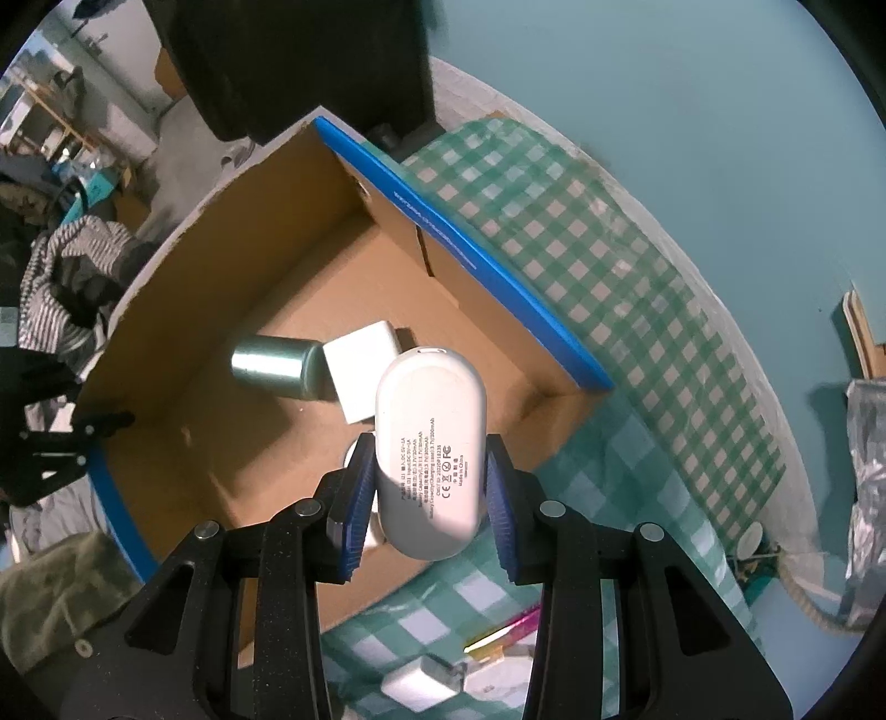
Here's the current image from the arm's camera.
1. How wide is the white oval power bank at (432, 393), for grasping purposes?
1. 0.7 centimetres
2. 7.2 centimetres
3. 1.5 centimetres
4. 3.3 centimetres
4
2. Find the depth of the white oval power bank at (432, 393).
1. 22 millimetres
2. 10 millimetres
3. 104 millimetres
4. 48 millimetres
3
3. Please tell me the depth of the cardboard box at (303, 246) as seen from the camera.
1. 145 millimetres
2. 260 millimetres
2
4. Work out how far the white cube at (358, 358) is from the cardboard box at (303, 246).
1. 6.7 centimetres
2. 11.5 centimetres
2
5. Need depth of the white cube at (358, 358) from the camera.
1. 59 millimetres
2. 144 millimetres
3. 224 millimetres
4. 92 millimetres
3
